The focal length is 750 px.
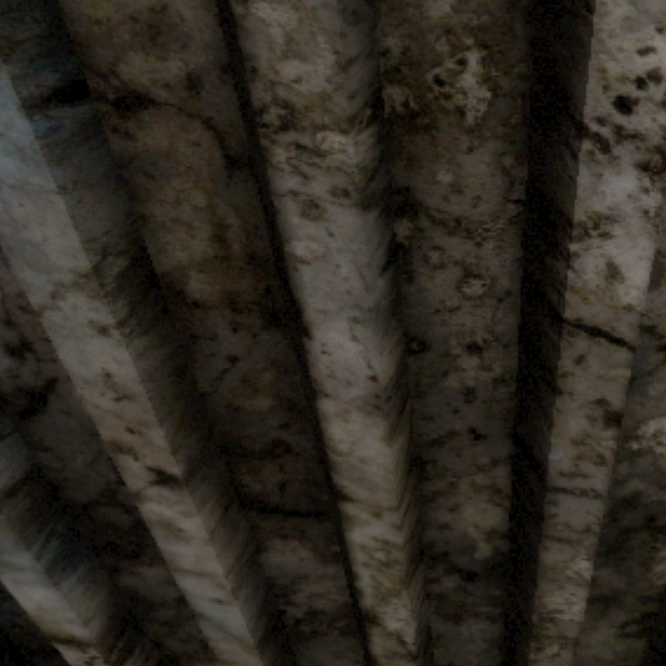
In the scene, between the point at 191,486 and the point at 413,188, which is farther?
the point at 191,486

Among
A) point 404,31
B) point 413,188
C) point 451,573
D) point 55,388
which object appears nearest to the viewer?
point 404,31

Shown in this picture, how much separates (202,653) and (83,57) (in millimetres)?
2188

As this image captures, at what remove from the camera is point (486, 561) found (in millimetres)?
2331

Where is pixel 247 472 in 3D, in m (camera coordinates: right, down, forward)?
(-0.24, 0.40, 2.07)

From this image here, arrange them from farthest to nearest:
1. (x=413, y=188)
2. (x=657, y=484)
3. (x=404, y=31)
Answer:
(x=657, y=484)
(x=413, y=188)
(x=404, y=31)

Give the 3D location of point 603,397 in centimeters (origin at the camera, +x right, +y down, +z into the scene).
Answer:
(59, 15, 165)

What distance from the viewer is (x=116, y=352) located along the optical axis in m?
1.58

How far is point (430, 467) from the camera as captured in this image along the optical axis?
205cm

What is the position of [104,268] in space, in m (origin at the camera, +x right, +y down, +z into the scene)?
(-0.45, -0.12, 1.49)

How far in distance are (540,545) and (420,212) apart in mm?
1006

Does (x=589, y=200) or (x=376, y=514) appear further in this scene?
(x=376, y=514)

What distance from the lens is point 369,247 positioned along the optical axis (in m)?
1.43

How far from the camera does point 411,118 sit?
4.72ft

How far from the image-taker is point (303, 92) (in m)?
1.24

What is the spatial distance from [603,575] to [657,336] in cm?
100

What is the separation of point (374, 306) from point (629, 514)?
119 centimetres

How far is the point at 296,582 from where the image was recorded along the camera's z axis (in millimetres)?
2425

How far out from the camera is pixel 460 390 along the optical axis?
6.12ft

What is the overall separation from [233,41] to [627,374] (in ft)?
3.34

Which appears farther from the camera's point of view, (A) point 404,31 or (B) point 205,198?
(B) point 205,198

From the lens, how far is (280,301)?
1.70 meters

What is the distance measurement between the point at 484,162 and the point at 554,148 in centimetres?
15
